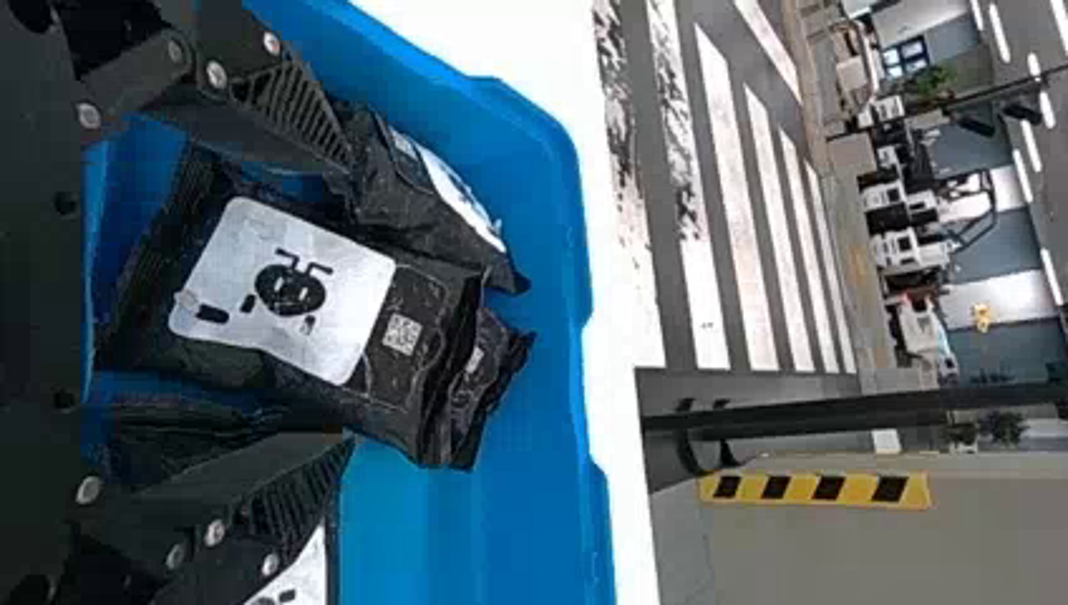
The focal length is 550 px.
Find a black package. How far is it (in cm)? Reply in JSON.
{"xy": [268, 308], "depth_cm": 19.9}
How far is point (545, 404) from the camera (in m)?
0.293
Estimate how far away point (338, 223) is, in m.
0.220
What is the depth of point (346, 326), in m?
0.211
